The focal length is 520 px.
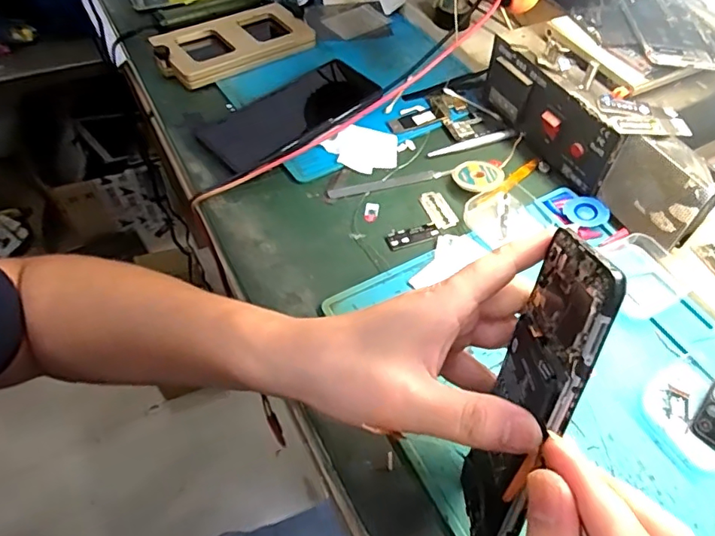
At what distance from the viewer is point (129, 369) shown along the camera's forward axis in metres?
0.34

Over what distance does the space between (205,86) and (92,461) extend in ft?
2.73

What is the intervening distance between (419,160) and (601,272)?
0.30 meters

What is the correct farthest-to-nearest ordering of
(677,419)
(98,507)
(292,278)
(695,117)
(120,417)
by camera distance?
(120,417) > (98,507) > (695,117) > (292,278) > (677,419)

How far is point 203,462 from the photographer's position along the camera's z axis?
1083 millimetres

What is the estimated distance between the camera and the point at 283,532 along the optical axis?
542 mm

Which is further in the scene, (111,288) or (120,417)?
(120,417)

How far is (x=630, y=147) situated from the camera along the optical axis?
0.38 meters

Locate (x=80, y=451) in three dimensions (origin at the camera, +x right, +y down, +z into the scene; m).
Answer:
(-0.507, 0.334, 1.116)

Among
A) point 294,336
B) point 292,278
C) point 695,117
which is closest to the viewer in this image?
point 294,336

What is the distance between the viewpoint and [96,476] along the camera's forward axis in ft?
3.51

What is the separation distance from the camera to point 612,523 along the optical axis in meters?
0.17

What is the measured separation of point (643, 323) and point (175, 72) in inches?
19.33

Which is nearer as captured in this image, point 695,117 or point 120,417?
point 695,117

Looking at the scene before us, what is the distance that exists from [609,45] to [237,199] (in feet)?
1.15

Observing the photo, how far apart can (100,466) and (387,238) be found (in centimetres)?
90.0

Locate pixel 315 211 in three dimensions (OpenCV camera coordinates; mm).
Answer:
(-32, -50, 444)

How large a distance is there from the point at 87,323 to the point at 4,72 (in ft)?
2.75

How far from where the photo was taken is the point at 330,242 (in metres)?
0.42

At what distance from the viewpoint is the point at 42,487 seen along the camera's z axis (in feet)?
3.46

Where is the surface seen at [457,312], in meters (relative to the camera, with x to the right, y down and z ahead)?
(0.048, 0.020, 0.243)

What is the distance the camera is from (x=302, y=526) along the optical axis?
540 millimetres

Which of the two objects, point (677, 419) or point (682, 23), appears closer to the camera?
point (677, 419)
